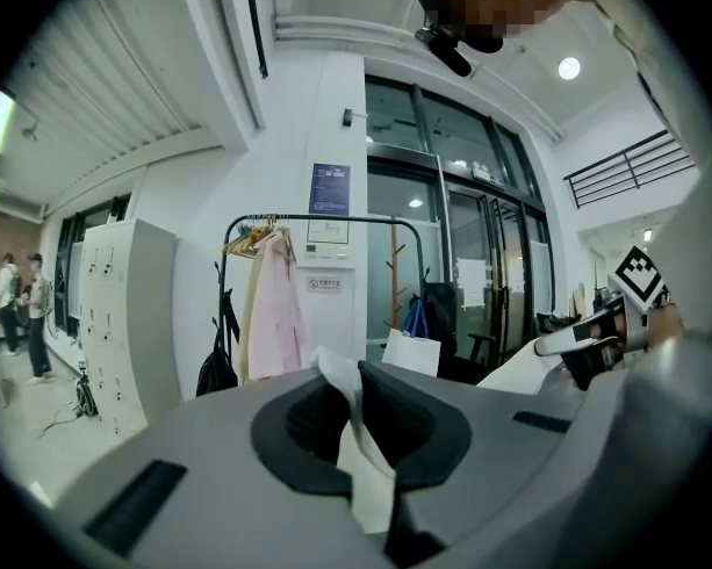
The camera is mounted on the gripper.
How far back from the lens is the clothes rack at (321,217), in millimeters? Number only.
843
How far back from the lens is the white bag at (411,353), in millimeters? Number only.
759
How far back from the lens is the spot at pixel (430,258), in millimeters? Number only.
1778
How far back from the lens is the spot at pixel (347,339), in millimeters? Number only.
1258
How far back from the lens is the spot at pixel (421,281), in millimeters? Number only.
901
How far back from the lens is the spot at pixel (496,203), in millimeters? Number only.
1892
